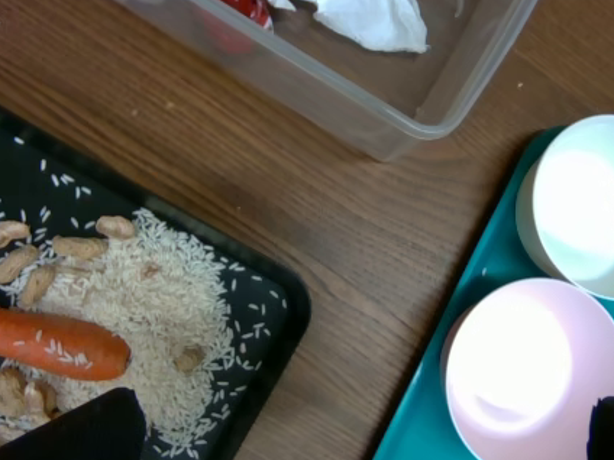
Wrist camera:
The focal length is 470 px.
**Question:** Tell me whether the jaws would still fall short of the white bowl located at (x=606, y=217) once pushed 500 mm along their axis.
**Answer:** no

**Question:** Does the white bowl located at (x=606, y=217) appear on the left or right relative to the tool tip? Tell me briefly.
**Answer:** Looks like right.

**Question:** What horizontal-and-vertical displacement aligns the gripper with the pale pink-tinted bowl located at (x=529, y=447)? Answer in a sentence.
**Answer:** Correction is 105 mm right and 178 mm down.

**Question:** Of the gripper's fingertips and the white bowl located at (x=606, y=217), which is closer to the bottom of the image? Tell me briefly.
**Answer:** The gripper's fingertips are nearer the bottom of the image than the white bowl located at (x=606, y=217).

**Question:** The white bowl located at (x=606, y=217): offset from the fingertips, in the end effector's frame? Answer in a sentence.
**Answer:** It's 176 mm right, 60 mm down and 251 mm forward in the gripper's frame.

